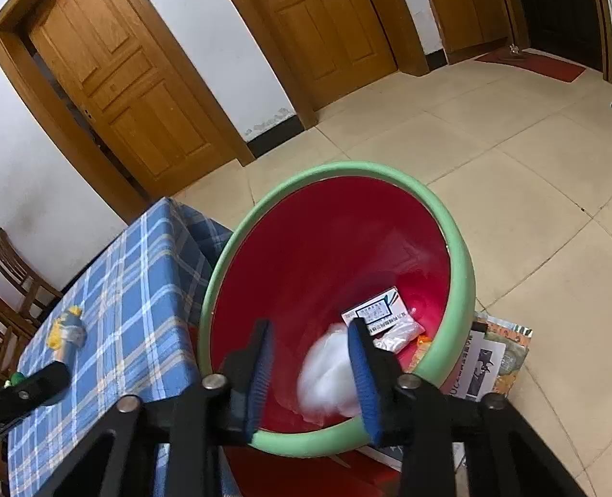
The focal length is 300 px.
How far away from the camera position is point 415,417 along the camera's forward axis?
2.46 inches

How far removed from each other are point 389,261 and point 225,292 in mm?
204

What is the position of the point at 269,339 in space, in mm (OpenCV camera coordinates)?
(-15, 36, 112)

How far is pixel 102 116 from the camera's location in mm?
1528

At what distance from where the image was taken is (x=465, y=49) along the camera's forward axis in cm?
154.2

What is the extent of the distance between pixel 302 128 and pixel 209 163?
68.9 cm

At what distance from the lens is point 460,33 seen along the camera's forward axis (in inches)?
57.36

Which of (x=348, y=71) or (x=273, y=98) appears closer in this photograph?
(x=273, y=98)

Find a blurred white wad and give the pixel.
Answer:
(327, 374)

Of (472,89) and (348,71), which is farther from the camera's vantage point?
(348,71)

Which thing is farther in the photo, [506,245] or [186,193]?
[186,193]

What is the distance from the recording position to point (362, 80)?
5.975ft

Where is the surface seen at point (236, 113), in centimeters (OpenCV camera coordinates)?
(-39.9, -78.0, 154.9)

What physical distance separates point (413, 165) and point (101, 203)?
1.863 meters

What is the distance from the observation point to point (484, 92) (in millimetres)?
1235

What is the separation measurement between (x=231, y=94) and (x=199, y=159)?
57.4 centimetres

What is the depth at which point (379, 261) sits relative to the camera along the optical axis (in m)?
0.368

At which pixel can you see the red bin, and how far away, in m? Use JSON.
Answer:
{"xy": [460, 254], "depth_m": 0.164}

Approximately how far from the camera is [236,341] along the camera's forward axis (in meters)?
0.291
